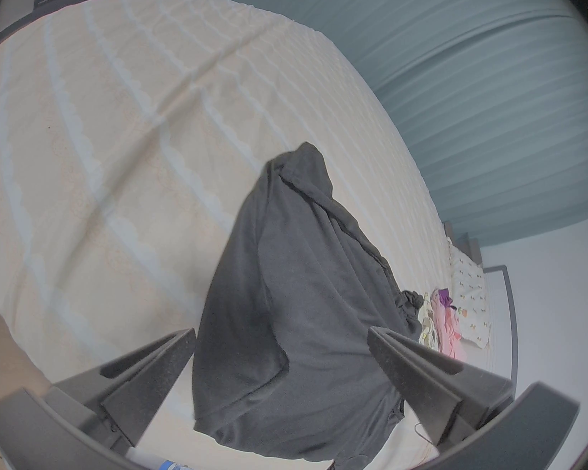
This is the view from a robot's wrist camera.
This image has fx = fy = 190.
Question: If I'm looking through this camera, how far away is point [347, 388] (centimetres)?
Answer: ~21.4 cm

Question: At what distance from the camera does point [267, 134] appear (centimetres)?
Answer: ~23.3 cm

Question: Please tell me the depth of point [270, 317] as seen from the camera. Give it in centimetres.
Answer: ~16.8 cm

Question: Using depth, how far is point [425, 216] from point [196, 207] (centimetres)?
Answer: ~93.1 cm

Question: Estimate how far point [174, 97] lies from point [270, 317] in the physical scene. Give it in centimetres.
Answer: ~26.0 cm

Question: Checking: how far is point [239, 370] from point [347, 388] (centimetres)?
Answer: ~18.3 cm

Question: delta depth point [174, 97] vs point [239, 370] (centimetres)?
Answer: ~2.1 cm

